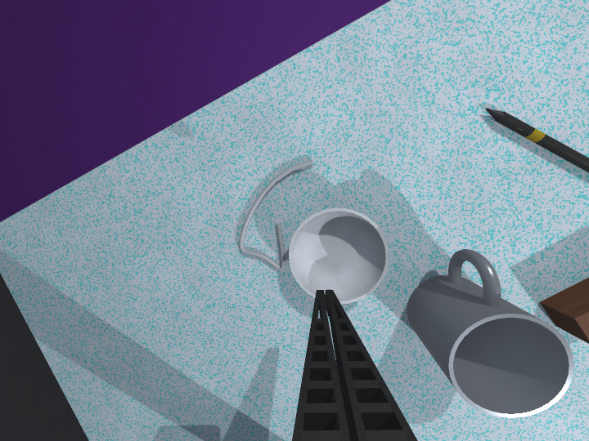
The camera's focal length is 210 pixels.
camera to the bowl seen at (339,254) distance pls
23.1 cm
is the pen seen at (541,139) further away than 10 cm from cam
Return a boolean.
true
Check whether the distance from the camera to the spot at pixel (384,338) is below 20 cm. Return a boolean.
false
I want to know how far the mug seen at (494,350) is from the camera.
20.1 cm
